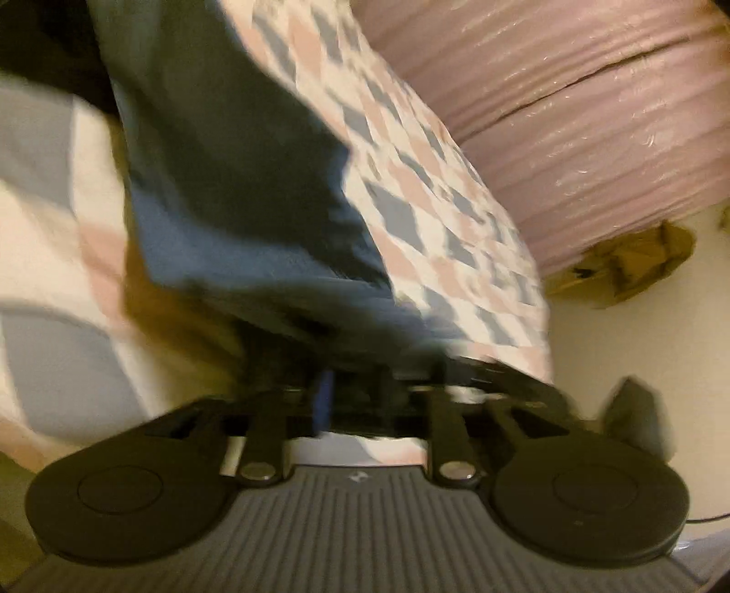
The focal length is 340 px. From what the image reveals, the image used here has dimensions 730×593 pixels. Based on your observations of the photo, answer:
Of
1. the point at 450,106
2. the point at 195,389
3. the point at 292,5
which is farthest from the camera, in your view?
the point at 450,106

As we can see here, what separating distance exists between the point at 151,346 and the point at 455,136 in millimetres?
1869

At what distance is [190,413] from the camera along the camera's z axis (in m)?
0.08

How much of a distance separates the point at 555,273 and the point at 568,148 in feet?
3.10

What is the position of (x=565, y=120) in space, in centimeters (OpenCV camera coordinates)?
(112.5, -93.6, 142.2)

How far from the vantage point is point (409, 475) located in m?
0.06

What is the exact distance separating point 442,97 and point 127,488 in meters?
1.95

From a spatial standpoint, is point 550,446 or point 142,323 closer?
point 550,446

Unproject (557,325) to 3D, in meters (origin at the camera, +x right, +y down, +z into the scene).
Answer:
(1.474, 0.247, 2.200)

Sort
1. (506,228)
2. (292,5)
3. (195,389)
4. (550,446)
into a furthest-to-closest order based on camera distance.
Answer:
(506,228) → (292,5) → (195,389) → (550,446)

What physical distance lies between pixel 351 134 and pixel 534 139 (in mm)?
1429

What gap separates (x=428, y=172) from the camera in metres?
0.91

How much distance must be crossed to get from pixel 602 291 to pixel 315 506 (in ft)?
8.83

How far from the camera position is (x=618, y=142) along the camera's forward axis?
136.8cm

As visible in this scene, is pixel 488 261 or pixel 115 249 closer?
pixel 115 249

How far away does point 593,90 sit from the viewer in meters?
1.23

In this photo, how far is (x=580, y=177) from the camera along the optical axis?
1619 millimetres

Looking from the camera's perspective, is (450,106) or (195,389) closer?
(195,389)

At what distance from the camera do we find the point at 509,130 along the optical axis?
1.58 m

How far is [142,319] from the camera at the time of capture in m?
0.26

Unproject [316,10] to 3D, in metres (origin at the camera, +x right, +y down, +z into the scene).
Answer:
(-0.111, -0.737, 0.655)

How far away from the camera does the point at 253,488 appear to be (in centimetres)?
5.5

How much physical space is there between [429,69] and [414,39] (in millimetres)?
187
